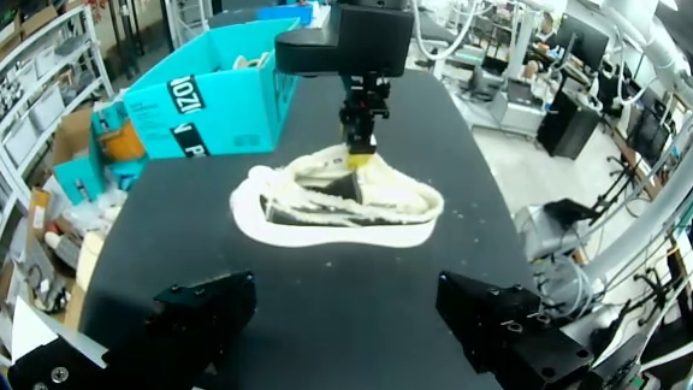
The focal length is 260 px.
Query: width check, the shoe located at [315, 201] vs 0.26 m: is it wider
Result: no
Query: Of the shoe located at [315, 201] and the teal shoebox located at [197, 105], which sits deeper in the scene?
Result: the teal shoebox
Query: What's the length of the vector from the shoe located at [315, 201] to the teal shoebox located at [197, 105]? In m, please.
Result: 0.26 m
